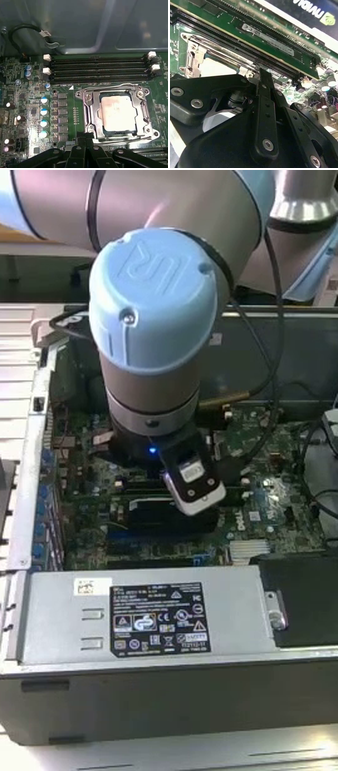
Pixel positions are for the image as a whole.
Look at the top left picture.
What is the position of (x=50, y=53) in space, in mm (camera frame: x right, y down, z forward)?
(-51, -45, 206)

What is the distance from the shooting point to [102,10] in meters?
0.147

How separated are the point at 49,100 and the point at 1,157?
3.37 inches

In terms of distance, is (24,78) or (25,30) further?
(24,78)

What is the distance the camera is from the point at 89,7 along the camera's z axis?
142 mm

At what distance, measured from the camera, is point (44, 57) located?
18.6cm

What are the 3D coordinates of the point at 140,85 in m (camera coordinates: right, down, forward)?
(0.081, 0.003, 0.201)

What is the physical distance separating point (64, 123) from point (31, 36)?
0.116 m

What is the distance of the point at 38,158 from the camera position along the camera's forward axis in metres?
0.093

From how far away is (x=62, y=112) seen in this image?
172 millimetres

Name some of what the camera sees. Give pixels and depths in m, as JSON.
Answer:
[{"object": "cpu", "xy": [117, 111], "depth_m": 0.178}, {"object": "metal-framed socket", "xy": [87, 105], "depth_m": 0.181}, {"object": "green board", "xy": [17, 87], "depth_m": 0.186}]

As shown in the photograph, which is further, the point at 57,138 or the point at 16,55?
the point at 16,55

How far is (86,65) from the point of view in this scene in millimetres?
204

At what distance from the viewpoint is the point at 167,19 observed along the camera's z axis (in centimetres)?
16.3

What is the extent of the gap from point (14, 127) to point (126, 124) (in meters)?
0.139

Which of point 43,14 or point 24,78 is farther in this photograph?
point 24,78

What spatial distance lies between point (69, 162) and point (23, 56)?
0.508 ft

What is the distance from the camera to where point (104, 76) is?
0.200 metres
